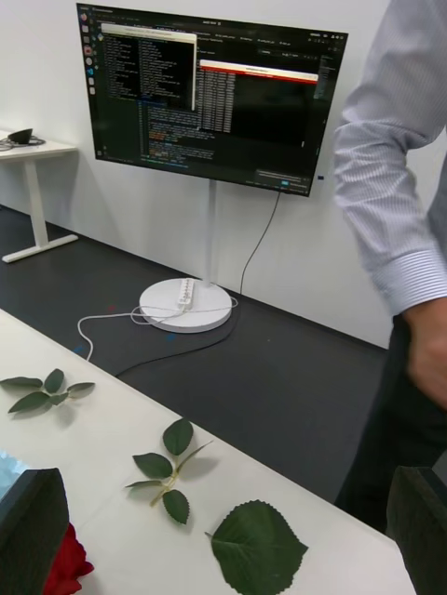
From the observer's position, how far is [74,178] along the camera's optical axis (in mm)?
2618

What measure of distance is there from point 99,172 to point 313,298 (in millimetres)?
1638

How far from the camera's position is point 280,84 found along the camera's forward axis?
4.765 feet

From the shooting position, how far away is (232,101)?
153.4cm

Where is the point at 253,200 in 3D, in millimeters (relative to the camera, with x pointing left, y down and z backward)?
(-188, -530, -1967)

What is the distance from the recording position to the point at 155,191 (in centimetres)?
228.5

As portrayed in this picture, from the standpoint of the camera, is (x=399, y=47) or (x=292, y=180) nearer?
(x=399, y=47)

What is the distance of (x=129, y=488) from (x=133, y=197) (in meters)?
2.190

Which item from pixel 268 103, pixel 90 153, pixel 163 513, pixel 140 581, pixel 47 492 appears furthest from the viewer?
pixel 90 153

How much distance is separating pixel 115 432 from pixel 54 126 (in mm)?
2563

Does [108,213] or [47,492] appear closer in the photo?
[47,492]

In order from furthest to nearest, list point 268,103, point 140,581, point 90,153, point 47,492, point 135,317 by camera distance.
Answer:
point 90,153, point 135,317, point 268,103, point 140,581, point 47,492

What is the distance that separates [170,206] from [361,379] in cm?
147.7

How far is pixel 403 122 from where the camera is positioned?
17.68 inches

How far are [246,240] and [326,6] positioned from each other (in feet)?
3.609

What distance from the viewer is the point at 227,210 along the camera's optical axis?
6.812ft

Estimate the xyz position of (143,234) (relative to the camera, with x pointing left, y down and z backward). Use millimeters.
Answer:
(515, -442, -2521)

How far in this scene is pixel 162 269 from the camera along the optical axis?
257.3 centimetres

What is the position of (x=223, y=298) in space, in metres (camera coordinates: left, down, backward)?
(-0.031, 0.001, -2.202)

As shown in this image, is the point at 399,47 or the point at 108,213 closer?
the point at 399,47

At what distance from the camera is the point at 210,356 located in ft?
6.035

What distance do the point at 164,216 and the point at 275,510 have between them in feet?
6.960

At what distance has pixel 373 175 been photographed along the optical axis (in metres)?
0.460
